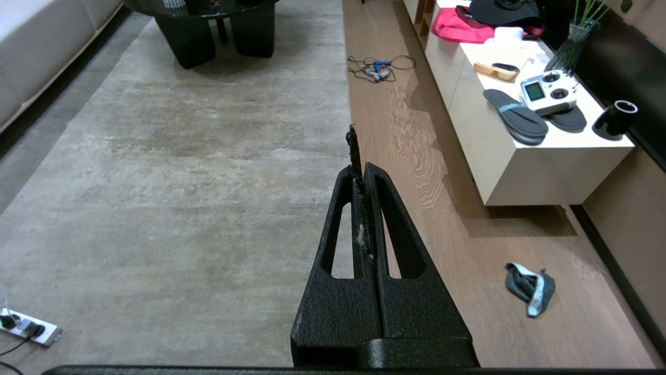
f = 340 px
> Can you tell if the power strip at x=25, y=325 is closer to the camera than the rug at x=182, y=172?
yep
> What's the z-distance of the cloth at x=530, y=288 from the camera? Tell me briefly.
Around 1.12 m.
> So how far away from us is the surface at x=595, y=223 in this picture? Tell me briefly.
That's 1.27 m.
